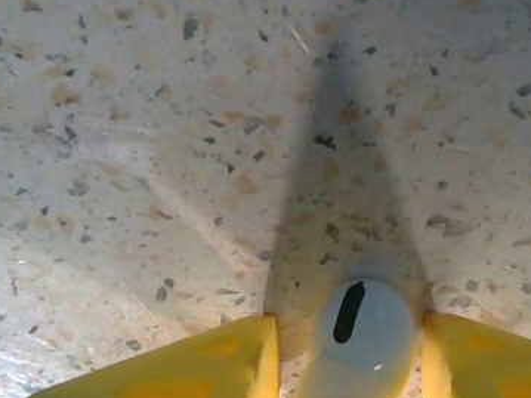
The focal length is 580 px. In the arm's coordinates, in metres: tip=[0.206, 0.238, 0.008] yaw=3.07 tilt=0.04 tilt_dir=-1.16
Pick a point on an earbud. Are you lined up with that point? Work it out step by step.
Earbud: at (354, 380)
Going straight down, the gripper lands at: (349, 343)
Error right in the image: about 0.001 m
Error up in the image: about 0.004 m
Image right, in the arm's axes = (cos(yaw), sin(yaw)) = (cos(3.07), sin(3.07)) = (-0.997, 0.072)
Image up, in the arm's axes = (-sin(yaw), cos(yaw)) = (-0.072, -0.997)
Move = error right * image right + error up * image up = 0.001 * (-0.997, 0.072) + 0.004 * (-0.072, -0.997) = (-0.001, -0.004) m
Goal = tip + move = (0.206, 0.238) + (-0.001, -0.004) = (0.205, 0.234) m
Distance to move = sqrt((-0.001)^2 + (-0.004)^2) = 0.004 m
Lined up (within 0.02 m)? 0.004 < 0.02, so yes
